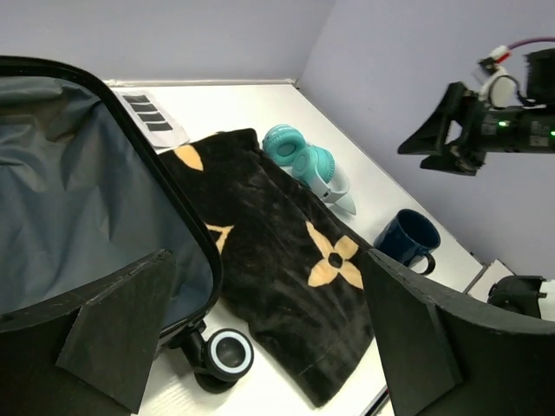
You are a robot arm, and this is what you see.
Query: Rotate the picture 90 degrees anticlockwise: which edge, bottom or top, is the luggage now closer to?
A. top B. bottom
Result: B
Query: Which side edge of the image, left or right, would the luggage reach if pushed sideways along the longest route out?
A. left B. right
Result: B
Query: For the black wheel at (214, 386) and the luggage to be equally far from the camera by moving only the luggage, should the luggage go away from the camera or toward the camera?
A. away from the camera B. toward the camera
Result: A
Query: In the camera image, with column numbers increasing rightward, does the black wheel have a larger or smaller column number than the gripper?
A. smaller B. larger
Result: A
